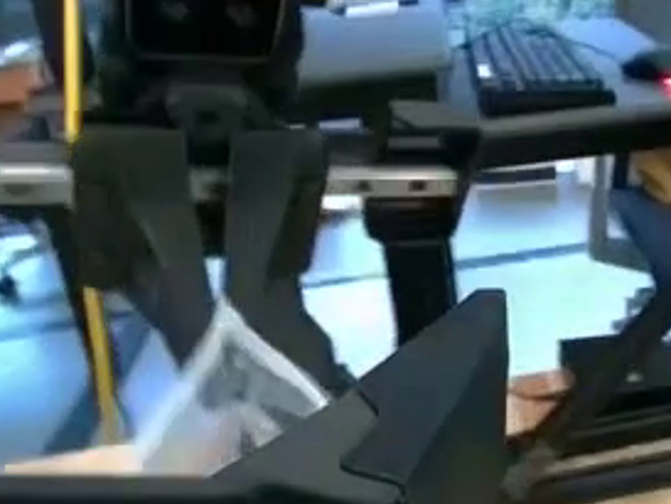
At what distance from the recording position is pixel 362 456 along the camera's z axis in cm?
6.5

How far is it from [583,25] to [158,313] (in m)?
1.068

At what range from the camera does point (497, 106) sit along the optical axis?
892mm

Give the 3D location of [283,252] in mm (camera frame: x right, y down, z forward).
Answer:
(-14, 0, 253)

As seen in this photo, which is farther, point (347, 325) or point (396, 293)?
point (347, 325)

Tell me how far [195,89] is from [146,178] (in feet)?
0.121

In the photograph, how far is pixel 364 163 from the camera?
281 millimetres

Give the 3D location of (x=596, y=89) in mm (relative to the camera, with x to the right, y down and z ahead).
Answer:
(292, -183, 857)

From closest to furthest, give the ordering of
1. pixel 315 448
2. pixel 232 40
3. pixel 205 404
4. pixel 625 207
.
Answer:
pixel 315 448 → pixel 205 404 → pixel 232 40 → pixel 625 207

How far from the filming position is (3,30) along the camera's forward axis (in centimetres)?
315.4

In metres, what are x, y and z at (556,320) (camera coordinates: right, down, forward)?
(0.620, 0.198, 2.196)

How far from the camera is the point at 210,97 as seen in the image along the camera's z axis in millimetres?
263

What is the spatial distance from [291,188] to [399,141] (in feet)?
0.162

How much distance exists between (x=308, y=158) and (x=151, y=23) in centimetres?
6.0

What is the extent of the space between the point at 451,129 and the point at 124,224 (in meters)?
0.107

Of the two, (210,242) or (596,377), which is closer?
(210,242)

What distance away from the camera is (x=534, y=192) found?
3.059 metres

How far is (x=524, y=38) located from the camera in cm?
109.0

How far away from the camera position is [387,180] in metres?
0.280

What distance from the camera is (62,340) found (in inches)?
106.00

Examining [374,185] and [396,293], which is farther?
[396,293]

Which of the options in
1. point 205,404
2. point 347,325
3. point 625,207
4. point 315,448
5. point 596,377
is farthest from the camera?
point 347,325

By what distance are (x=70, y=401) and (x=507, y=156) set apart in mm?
1784
